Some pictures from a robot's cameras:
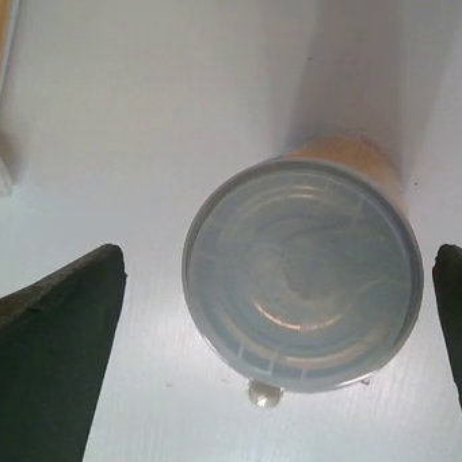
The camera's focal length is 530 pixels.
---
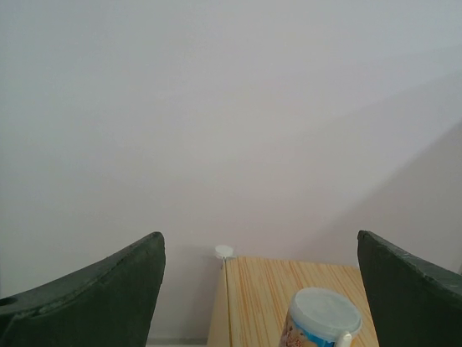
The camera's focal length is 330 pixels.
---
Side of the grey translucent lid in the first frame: right.
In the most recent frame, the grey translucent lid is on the right.
